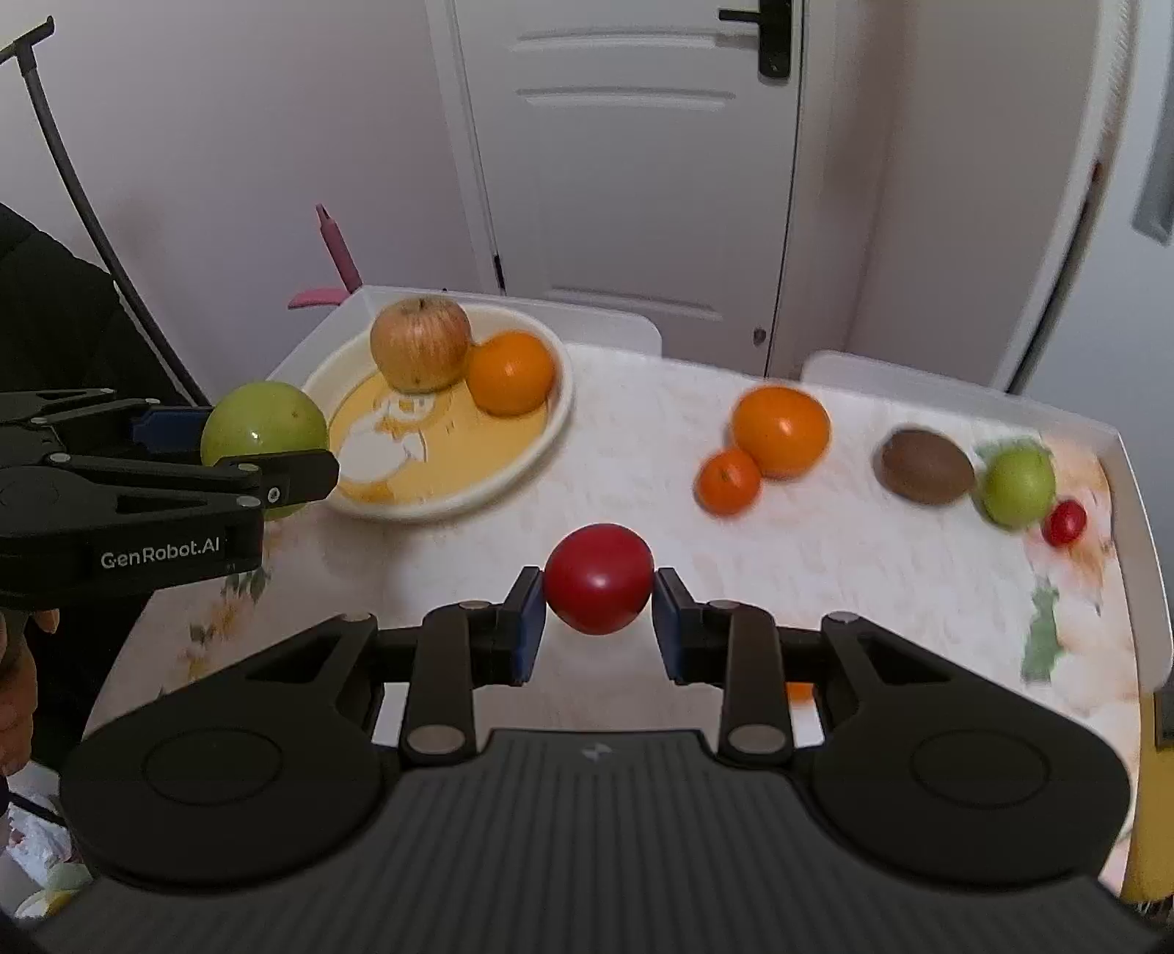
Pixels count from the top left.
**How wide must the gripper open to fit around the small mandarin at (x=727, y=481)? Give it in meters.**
approximately 0.039 m

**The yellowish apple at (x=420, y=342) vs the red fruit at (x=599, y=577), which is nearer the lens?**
the red fruit

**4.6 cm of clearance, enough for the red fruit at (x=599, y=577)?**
yes

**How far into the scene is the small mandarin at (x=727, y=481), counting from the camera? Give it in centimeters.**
approximately 29.0 cm

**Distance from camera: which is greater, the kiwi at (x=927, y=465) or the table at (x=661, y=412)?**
the table

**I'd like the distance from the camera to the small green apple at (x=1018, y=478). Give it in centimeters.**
approximately 25.7 cm

